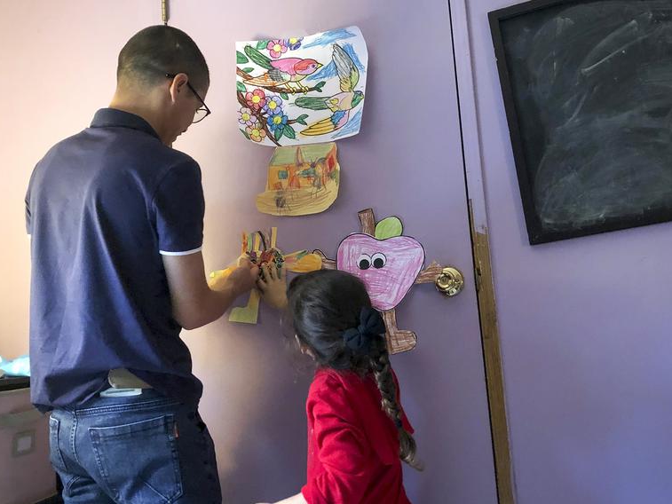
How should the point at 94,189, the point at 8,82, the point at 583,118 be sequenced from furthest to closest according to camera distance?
the point at 8,82 > the point at 583,118 > the point at 94,189

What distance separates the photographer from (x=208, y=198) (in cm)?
143

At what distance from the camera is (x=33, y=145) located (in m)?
1.59

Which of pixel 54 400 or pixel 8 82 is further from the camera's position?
pixel 8 82

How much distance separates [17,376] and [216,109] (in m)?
0.80

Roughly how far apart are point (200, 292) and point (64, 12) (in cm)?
109

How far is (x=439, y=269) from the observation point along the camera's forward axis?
4.00ft

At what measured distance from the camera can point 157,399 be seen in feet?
3.09

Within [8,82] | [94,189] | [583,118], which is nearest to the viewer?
[94,189]

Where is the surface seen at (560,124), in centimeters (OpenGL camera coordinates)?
(47, 27, -117)

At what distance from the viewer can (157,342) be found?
953 millimetres

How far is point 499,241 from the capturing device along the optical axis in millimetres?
1204

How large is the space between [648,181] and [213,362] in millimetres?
1045

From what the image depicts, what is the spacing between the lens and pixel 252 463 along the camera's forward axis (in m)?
1.33

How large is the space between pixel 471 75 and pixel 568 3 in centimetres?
24

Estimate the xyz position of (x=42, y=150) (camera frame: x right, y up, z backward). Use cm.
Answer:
(-81, 28, -159)

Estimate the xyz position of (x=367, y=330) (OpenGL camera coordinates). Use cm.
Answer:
(6, -14, -97)

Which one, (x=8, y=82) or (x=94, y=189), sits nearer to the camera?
(x=94, y=189)

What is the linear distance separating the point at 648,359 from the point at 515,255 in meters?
0.33

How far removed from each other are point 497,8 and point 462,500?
1.07 m

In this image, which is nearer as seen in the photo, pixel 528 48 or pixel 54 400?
pixel 54 400

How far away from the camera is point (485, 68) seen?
1242 mm

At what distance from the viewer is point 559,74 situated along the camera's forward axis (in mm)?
1179
